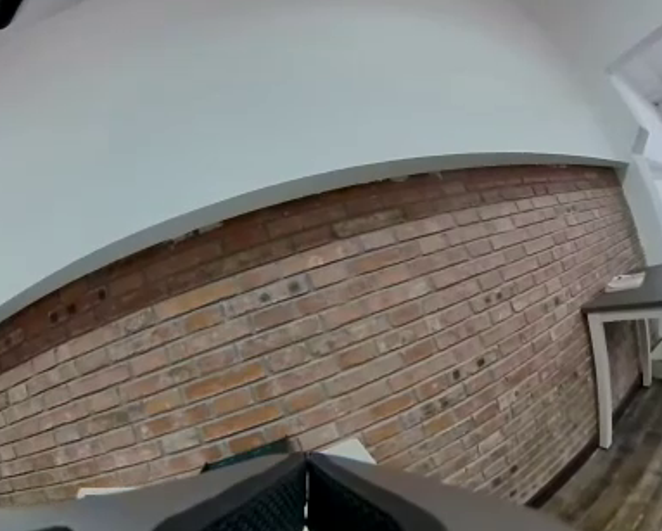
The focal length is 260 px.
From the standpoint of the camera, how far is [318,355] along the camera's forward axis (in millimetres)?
681

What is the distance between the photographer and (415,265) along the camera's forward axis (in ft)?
2.698

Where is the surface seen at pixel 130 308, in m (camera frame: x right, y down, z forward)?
(-0.560, 0.098, 0.605)

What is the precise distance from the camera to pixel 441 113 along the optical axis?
0.857 metres

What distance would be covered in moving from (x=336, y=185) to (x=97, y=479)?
3.757 ft

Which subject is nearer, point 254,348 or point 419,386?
point 254,348

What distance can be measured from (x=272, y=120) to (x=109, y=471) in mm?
1121

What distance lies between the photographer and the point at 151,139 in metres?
0.615

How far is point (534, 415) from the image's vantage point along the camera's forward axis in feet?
2.585

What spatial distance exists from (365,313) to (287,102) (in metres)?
0.654

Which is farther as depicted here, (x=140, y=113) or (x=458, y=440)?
(x=458, y=440)

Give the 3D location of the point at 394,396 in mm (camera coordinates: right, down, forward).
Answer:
(196, 378, 692)

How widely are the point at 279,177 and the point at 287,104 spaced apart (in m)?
0.261

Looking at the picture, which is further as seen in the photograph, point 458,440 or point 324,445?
point 458,440

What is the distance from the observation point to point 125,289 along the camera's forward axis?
24.25 inches

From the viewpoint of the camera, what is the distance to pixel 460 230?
0.904m

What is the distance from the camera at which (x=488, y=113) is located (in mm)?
938

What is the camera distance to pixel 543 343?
87.7cm

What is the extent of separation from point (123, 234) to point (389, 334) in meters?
0.760

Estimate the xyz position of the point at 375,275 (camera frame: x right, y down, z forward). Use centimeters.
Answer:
(13.4, 2.9, 78.2)

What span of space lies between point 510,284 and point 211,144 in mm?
1085
